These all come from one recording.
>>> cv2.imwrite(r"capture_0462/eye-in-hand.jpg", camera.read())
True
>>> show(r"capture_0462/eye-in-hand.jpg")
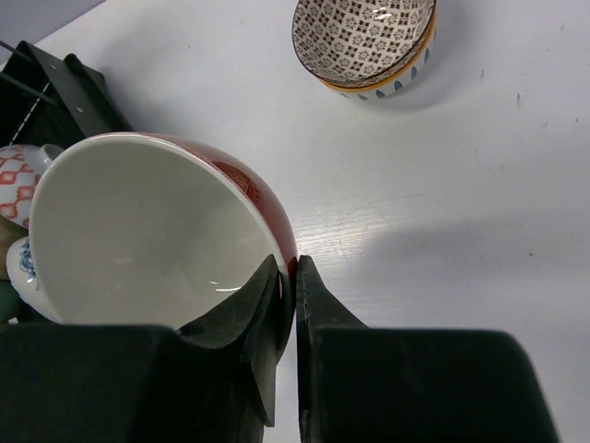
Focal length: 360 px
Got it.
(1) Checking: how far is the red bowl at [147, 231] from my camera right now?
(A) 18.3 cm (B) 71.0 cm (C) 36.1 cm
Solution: (A)
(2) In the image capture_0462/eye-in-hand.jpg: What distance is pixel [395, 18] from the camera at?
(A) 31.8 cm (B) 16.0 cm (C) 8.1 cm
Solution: (A)
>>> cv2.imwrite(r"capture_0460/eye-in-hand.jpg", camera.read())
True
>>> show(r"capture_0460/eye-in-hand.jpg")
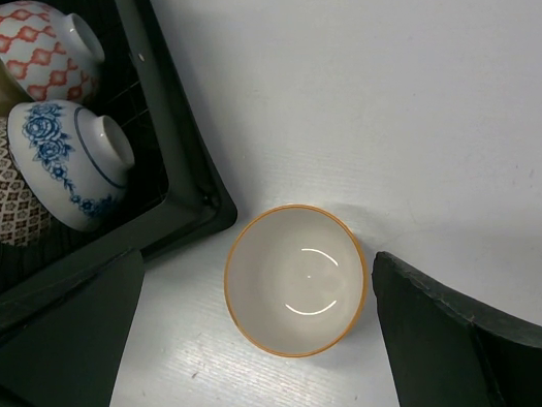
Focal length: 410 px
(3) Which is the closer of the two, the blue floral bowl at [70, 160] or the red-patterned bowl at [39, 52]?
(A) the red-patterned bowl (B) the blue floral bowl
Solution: (B)
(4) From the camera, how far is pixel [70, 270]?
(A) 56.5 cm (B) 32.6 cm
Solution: (B)
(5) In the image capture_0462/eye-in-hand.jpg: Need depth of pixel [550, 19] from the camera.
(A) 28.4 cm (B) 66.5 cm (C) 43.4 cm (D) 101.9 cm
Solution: (A)
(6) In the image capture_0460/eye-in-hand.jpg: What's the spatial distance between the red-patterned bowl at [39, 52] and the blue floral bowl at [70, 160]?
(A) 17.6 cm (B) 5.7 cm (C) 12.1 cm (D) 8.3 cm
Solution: (C)
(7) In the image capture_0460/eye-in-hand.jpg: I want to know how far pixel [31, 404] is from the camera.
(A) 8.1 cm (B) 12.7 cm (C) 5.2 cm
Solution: (A)
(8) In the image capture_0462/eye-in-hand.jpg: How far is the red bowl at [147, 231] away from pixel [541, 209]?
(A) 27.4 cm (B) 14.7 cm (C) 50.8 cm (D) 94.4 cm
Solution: (A)
